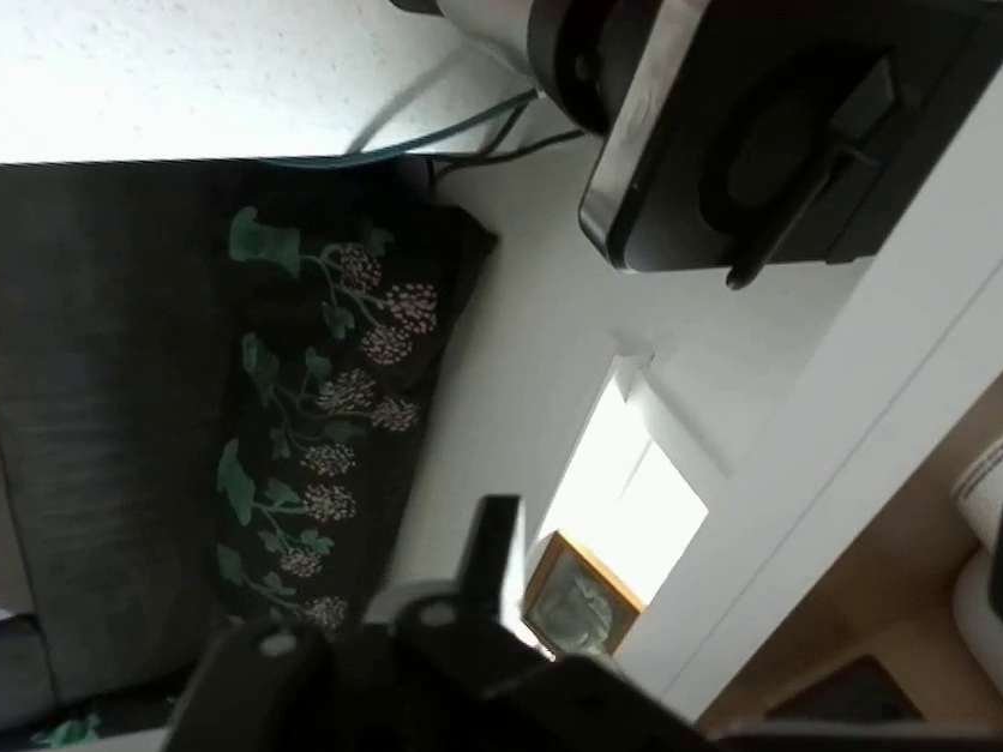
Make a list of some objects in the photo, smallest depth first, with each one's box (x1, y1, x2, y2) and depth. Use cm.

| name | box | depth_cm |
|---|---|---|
| wooden picture frame | [522, 533, 644, 656] | 110.1 |
| dark floral cushion | [216, 203, 493, 631] | 111.2 |

